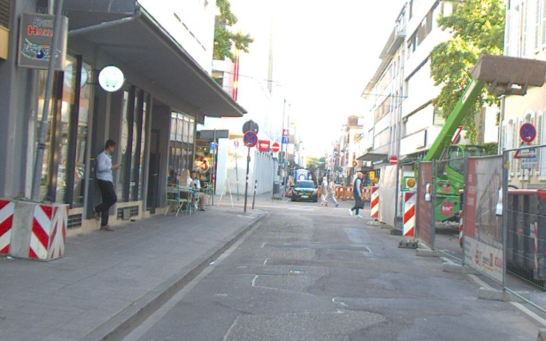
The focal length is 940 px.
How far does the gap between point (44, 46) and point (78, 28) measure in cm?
251

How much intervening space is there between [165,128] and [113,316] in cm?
1923

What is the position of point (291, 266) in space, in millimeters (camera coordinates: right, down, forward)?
(315, 1555, 15986)

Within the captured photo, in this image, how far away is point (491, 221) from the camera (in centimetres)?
1420

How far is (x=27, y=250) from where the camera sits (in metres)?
13.3

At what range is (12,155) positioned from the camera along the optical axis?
14.1 metres

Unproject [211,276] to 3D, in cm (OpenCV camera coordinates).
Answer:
(-95, 156, 1464)

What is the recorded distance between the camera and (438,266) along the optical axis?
57.1 feet

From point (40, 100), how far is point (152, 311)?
5.83 metres

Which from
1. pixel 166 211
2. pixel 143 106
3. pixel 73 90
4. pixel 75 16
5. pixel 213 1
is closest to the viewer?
pixel 75 16

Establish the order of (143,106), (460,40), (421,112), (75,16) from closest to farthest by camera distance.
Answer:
(75,16) < (143,106) < (460,40) < (421,112)

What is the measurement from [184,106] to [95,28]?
48.6 ft

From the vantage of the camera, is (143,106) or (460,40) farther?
(460,40)

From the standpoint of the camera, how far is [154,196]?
27788 mm

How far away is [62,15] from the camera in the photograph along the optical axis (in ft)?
45.0

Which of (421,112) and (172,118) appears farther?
(421,112)

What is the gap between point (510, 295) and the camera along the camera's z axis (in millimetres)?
12775

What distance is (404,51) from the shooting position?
7840cm

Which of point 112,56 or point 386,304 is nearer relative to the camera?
point 386,304

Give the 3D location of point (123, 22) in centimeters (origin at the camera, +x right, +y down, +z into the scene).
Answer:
(-238, -226, 1525)

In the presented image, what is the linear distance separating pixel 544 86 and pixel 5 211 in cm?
2075

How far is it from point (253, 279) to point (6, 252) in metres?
3.52

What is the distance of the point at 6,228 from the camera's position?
1332 centimetres
